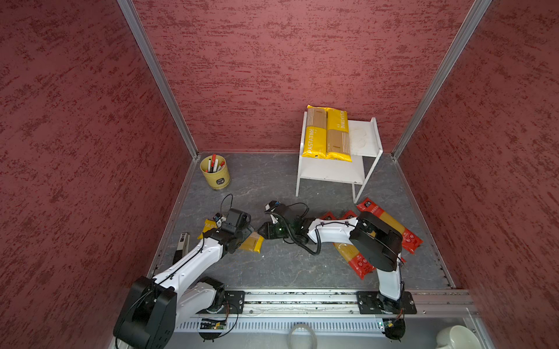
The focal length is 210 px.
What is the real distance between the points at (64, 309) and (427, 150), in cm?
140.0
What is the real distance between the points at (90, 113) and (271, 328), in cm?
86.7
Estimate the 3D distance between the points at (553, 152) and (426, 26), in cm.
56.7
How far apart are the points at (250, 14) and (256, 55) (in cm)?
13.7
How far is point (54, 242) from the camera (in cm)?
51.1
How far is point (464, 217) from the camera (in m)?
0.796
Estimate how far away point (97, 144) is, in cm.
62.5
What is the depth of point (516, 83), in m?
0.618
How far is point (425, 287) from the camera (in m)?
0.797
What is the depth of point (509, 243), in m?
0.636
